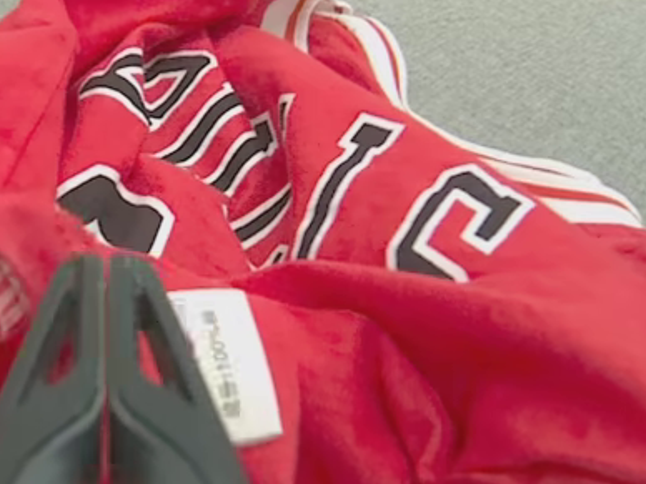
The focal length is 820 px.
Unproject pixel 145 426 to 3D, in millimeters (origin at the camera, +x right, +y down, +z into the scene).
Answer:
(-16, 17, 75)

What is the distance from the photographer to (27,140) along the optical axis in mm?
174

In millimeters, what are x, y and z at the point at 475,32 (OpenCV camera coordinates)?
(63, -91, 386)

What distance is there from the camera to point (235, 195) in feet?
0.689

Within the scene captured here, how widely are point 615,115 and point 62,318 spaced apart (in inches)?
12.40

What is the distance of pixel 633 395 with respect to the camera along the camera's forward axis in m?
0.129

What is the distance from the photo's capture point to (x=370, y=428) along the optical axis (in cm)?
14.7

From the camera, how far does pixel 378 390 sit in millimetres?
152

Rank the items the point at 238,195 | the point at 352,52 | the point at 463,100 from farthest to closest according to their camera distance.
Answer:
the point at 463,100 → the point at 352,52 → the point at 238,195

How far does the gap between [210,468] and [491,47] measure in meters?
0.333

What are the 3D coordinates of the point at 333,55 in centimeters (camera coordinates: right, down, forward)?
(0.3, -6.1, 27.9)

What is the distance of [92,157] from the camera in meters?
0.191

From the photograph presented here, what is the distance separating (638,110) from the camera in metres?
0.371

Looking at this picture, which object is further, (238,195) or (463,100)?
(463,100)

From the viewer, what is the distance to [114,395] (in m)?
0.077

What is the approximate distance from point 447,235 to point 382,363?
0.116 ft

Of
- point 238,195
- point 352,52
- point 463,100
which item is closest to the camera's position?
point 238,195

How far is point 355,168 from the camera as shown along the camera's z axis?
19.9 centimetres

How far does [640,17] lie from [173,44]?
1.007 feet

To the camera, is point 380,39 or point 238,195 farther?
point 380,39

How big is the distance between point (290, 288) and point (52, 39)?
0.092m

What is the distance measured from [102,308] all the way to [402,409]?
0.250 feet
